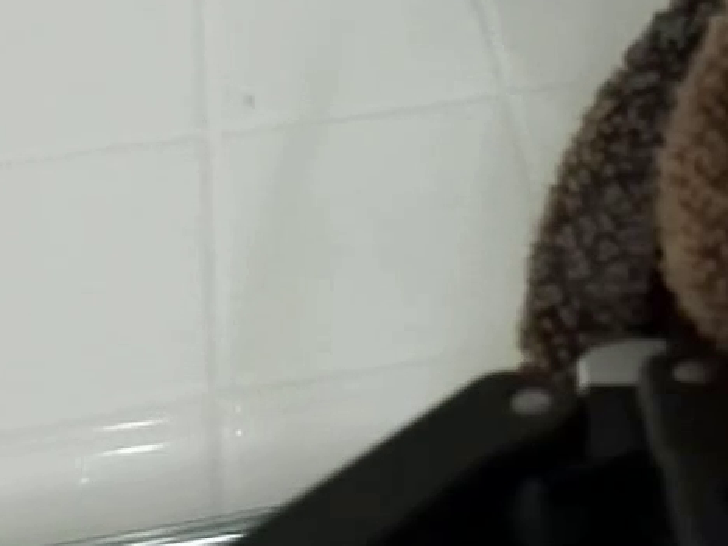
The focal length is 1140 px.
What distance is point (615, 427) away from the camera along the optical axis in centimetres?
12.3

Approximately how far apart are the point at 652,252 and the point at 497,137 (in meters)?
0.29

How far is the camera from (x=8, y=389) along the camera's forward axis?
0.37m

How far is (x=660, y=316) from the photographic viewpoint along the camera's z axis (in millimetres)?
136

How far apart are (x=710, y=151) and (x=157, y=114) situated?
1.126 ft

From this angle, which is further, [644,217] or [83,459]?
[83,459]

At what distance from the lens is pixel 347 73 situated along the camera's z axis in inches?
17.63

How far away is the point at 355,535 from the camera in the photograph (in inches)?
3.99

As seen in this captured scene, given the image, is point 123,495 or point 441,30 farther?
point 441,30

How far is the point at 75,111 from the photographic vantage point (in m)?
0.45

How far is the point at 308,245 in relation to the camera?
1.302 ft

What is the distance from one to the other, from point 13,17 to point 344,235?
0.18 m

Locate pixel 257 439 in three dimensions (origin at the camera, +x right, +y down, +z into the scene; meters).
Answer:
(-0.031, 0.049, 0.355)

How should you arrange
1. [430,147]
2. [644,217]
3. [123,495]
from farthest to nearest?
[430,147], [123,495], [644,217]

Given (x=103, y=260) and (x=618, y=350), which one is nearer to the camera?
(x=618, y=350)

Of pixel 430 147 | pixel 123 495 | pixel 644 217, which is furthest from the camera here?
pixel 430 147

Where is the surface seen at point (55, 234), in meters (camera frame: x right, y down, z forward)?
(-0.103, -0.014, 0.408)

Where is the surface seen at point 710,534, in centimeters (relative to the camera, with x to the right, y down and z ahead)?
(2.8, 2.1, 9.1)

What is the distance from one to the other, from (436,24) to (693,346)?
13.80 inches

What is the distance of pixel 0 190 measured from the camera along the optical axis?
0.42 metres

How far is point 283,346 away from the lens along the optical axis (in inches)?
14.71

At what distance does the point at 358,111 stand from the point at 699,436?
339 mm

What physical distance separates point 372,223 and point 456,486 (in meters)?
0.30
